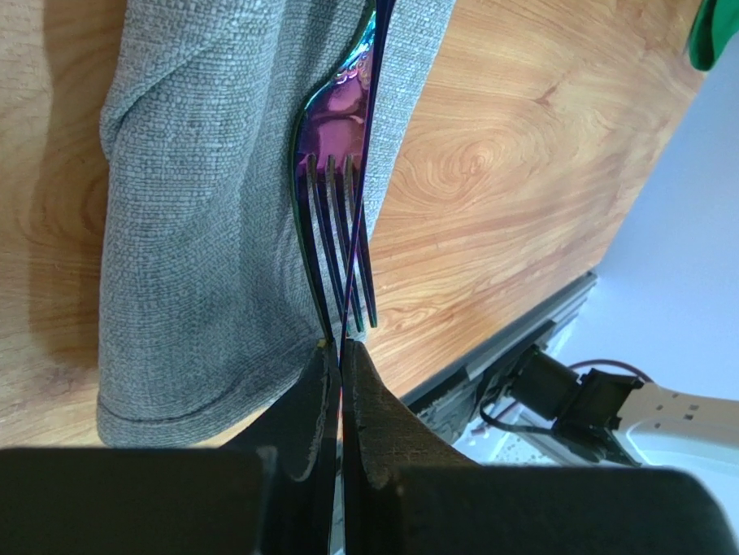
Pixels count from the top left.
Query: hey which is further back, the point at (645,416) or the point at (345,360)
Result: point at (645,416)
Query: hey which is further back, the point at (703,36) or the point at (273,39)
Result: point at (703,36)
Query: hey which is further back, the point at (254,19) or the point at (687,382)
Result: point at (687,382)
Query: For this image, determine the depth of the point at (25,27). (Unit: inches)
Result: 3.3
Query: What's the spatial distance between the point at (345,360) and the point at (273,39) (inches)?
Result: 2.9
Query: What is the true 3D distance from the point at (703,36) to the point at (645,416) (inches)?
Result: 13.1
